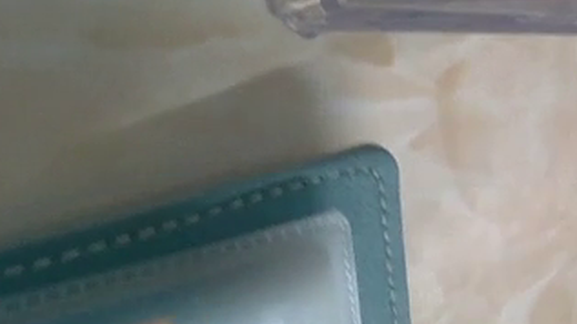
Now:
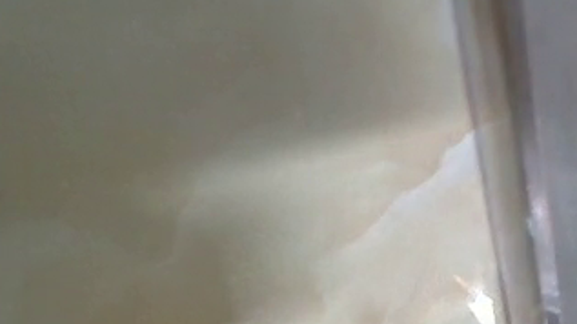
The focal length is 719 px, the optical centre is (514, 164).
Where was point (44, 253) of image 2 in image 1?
out of view
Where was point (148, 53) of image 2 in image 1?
out of view
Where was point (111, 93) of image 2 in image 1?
out of view
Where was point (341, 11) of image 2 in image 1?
out of view
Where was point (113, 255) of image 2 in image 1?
out of view
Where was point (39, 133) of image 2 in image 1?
out of view
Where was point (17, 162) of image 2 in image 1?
out of view
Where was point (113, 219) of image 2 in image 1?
out of view
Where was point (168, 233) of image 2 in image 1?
out of view
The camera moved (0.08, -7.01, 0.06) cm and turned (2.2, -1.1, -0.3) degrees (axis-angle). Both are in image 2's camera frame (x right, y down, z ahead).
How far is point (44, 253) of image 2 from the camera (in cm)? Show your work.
Match in image 1: out of view, so can't triangulate
Depth by eye ≈ 7.8 cm
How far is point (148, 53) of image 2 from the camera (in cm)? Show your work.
Match in image 1: out of view, so can't triangulate
Depth by eye ≈ 8.2 cm
